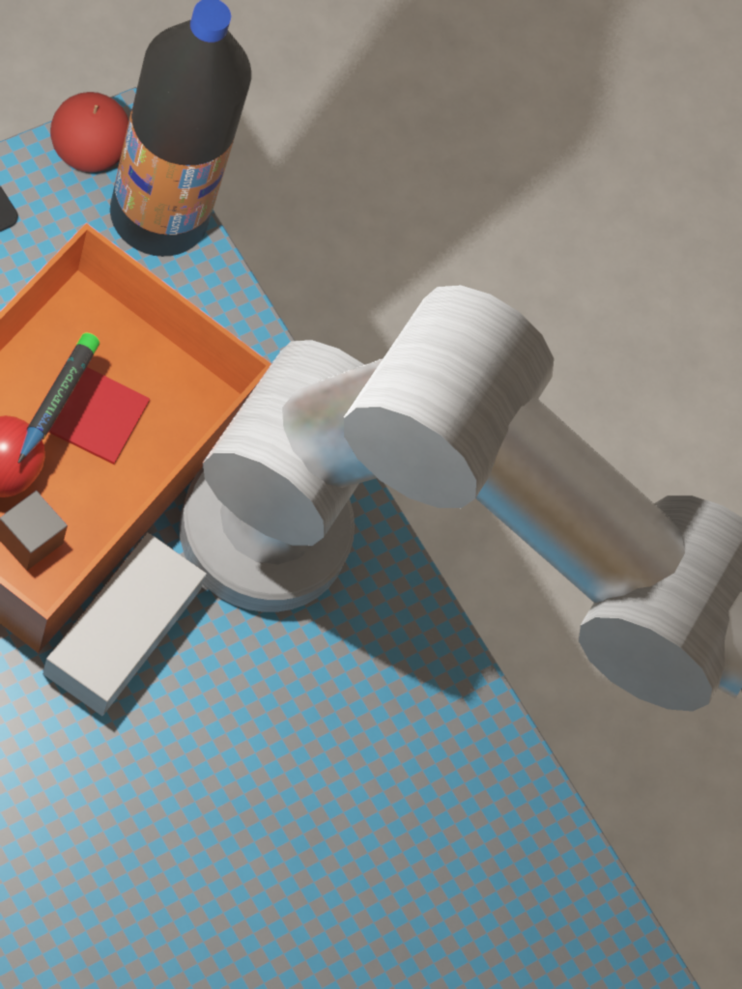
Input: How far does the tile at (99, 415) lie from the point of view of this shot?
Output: 2.34 m
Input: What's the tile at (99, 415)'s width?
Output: 0.06 m
